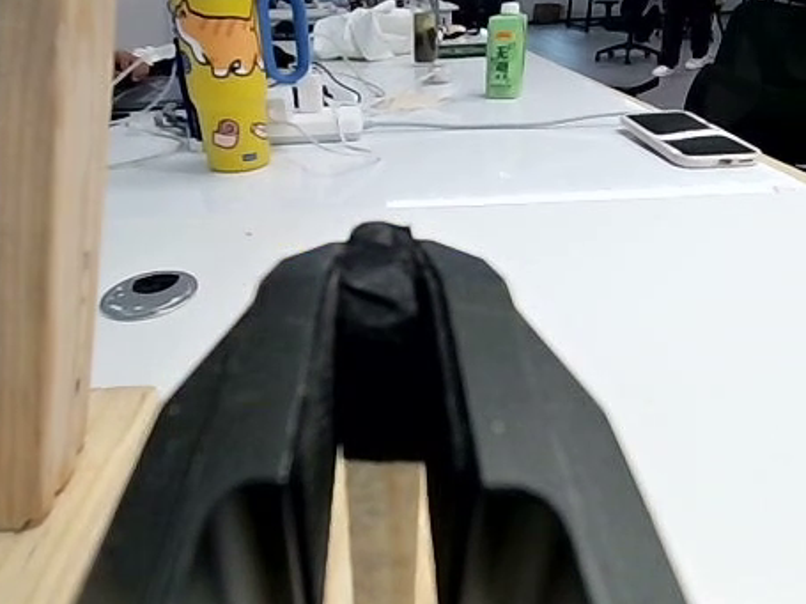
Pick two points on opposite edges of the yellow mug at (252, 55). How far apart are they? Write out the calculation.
True size ≈ 13.2 cm
Endpoints: (186, 69), (309, 45)
Size in pixels = √((309 - 186)² + (69 - 45)²) = 125 px
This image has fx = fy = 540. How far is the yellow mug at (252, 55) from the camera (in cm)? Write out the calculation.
Distance from the camera = focal length · true size / size in pixels = 540 · 13.2 / 125 = 57.0 cm
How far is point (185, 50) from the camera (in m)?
0.544
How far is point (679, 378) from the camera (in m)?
0.246
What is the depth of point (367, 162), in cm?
56.4
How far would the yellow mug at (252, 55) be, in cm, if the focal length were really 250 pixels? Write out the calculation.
Distance from the camera = focal length · true size / size in pixels = 250 · 13.2 / 125 = 26.4 cm
